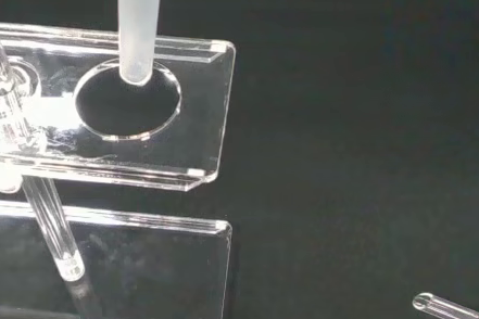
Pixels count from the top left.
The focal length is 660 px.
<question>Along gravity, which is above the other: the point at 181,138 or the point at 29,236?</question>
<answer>The one that's higher is the point at 181,138.</answer>
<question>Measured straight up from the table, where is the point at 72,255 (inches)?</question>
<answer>Measured up from the table, the point at 72,255 is at 1.2 inches.</answer>
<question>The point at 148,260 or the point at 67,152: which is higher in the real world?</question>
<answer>Of the point at 148,260 and the point at 67,152, the point at 67,152 is higher.</answer>
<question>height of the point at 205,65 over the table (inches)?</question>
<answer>Relative to the table, the height of the point at 205,65 is 7.1 inches.</answer>
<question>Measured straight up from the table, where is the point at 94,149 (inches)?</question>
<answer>Measured up from the table, the point at 94,149 is at 7.0 inches.</answer>
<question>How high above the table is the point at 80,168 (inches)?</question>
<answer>Relative to the table, the height of the point at 80,168 is 6.9 inches.</answer>
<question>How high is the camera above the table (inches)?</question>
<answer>The lens's height over the table is 15.3 inches.</answer>
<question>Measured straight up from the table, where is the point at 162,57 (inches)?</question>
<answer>Measured up from the table, the point at 162,57 is at 7.1 inches.</answer>
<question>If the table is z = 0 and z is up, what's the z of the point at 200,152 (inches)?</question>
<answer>Relative to the table, the height of the point at 200,152 is 7.1 inches.</answer>
